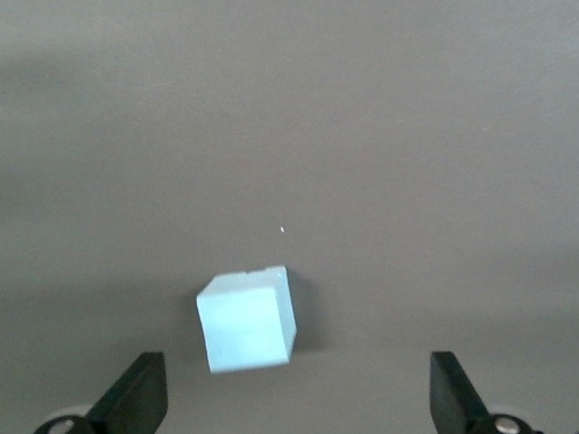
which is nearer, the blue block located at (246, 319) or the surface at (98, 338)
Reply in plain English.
Pretty sure it's the blue block located at (246, 319).
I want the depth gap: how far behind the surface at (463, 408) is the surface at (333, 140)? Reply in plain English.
25.7 cm farther.
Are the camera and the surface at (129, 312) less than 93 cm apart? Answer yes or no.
yes
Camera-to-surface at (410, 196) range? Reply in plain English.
37.1 cm or so.
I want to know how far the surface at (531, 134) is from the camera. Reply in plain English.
I'd estimate 35.3 cm.
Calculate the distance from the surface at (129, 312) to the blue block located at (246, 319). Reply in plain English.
I get 14.0 cm.
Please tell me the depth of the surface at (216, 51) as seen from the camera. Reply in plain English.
36.5 cm.
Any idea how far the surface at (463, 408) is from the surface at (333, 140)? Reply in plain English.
It comes to 28.0 cm.
